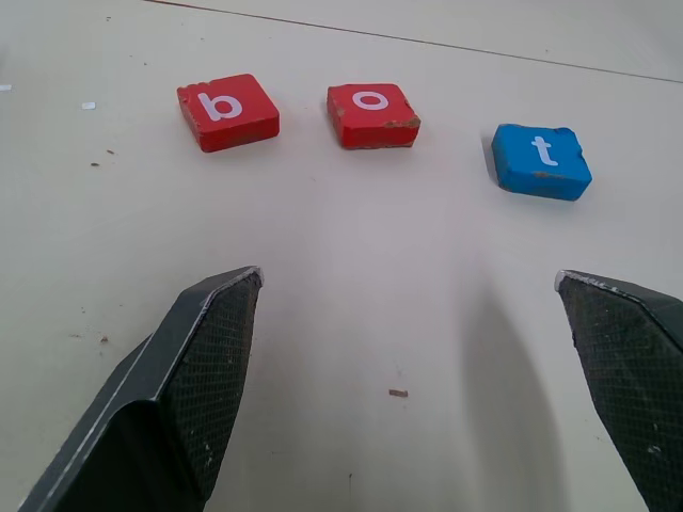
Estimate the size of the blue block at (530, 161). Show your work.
Physical size ≈ 3.3 cm
Edge pixels: (495, 159), (587, 165)
Size in the image = sqrt((587 - 495)^2 + (165 - 159)^2) = 92 px
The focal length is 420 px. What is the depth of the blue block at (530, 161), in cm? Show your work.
Distance from the camera = focal length * physical size / size in the image = 420 * 3.3 / 92 = 15.1 cm
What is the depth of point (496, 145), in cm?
16.8
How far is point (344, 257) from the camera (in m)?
0.132
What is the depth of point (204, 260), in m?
0.126
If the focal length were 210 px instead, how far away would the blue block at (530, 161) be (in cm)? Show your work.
Distance from the camera = focal length * physical size / size in the image = 210 * 3.3 / 92 = 7.5 cm
